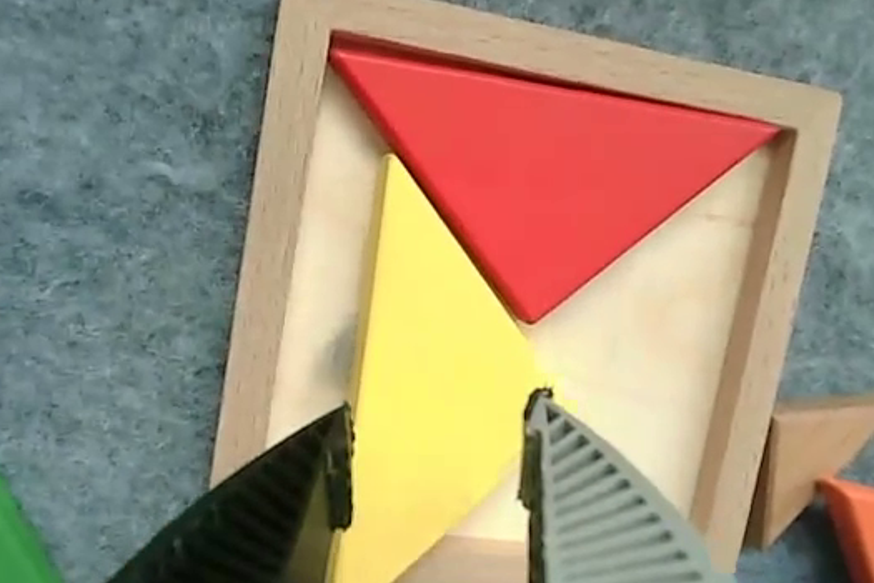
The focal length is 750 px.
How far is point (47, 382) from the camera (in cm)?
15.5
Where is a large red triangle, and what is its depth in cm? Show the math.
Pixel: (548, 179)
Endpoints: (512, 310), (555, 84)
Apparent size = √((555 - 512)² + (310 - 84)²) = 230 px
Physical size ≈ 4.7 cm
Distance = focal length × physical size / apparent size = 750 × 4.7 / 230 = 15.3 cm
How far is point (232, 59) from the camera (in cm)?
15.3
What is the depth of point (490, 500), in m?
0.171
